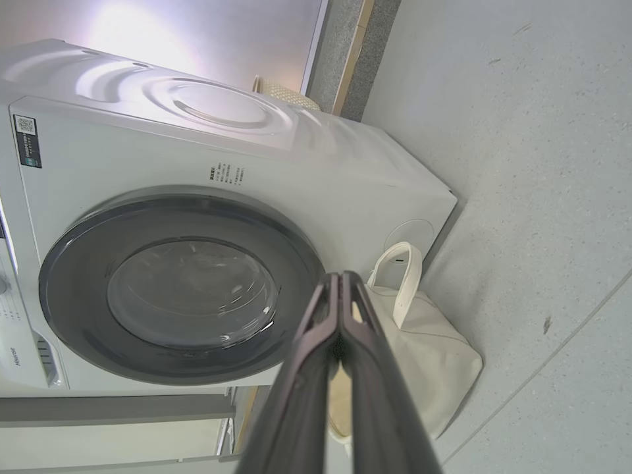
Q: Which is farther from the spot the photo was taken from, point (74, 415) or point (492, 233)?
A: Point (74, 415).
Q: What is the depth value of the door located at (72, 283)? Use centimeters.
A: 53.6 centimeters.
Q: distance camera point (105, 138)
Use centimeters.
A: 44.5 centimeters.
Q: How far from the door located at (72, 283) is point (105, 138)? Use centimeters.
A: 24.8 centimeters.
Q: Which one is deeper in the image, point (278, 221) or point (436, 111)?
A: Point (436, 111).
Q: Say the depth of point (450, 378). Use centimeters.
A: 54.2 centimeters.
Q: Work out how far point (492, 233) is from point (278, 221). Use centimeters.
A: 38.7 centimeters.
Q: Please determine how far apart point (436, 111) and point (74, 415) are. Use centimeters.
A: 254.3 centimeters.
